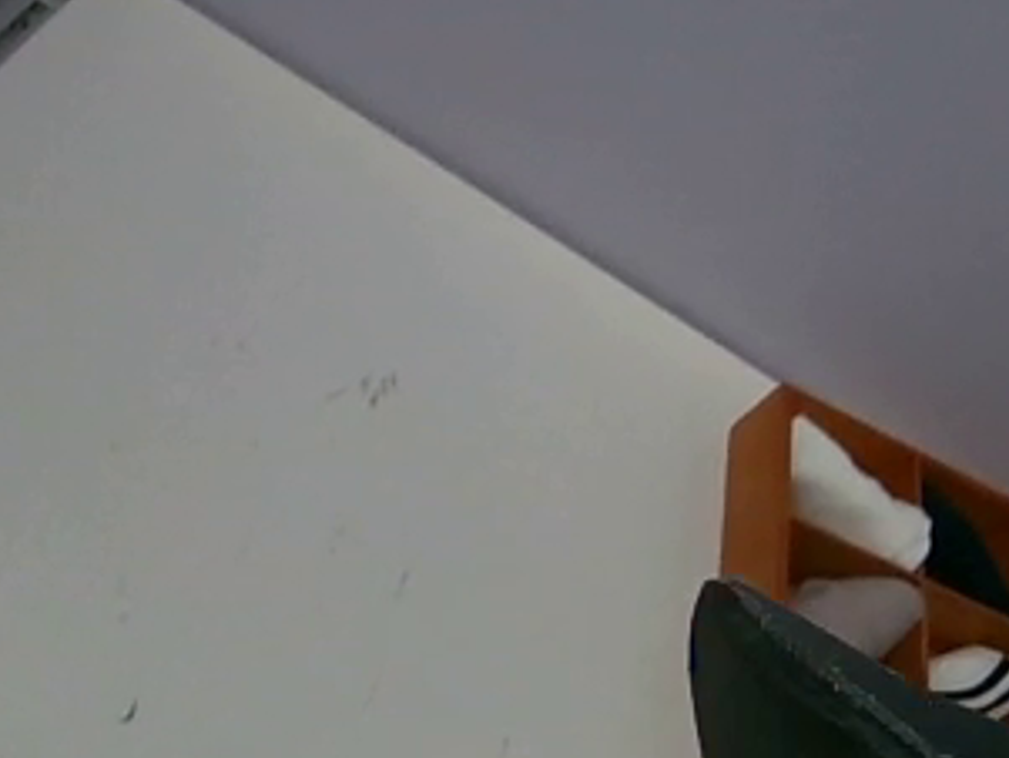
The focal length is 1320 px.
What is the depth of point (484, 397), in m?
0.674
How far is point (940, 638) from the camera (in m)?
0.678
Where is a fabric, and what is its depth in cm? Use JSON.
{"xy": [833, 498], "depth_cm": 67.4}
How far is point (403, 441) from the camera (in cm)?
63.9
